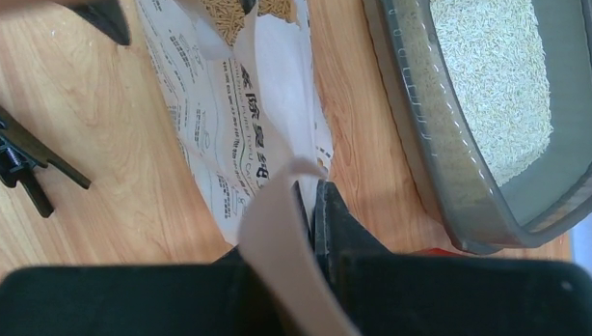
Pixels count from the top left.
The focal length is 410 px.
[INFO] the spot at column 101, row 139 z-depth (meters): 0.33
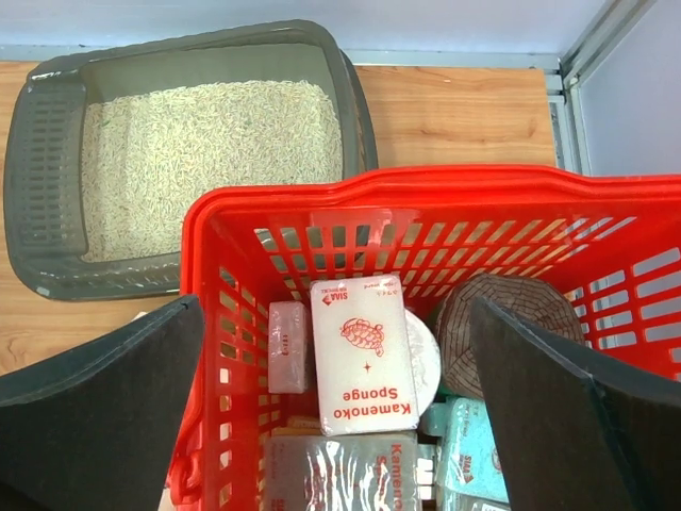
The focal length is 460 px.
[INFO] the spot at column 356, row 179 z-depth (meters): 0.26
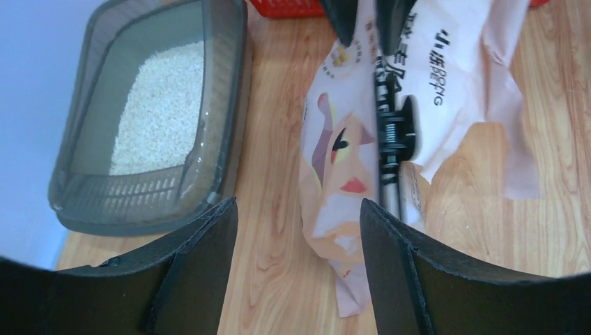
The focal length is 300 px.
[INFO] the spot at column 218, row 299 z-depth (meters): 0.12
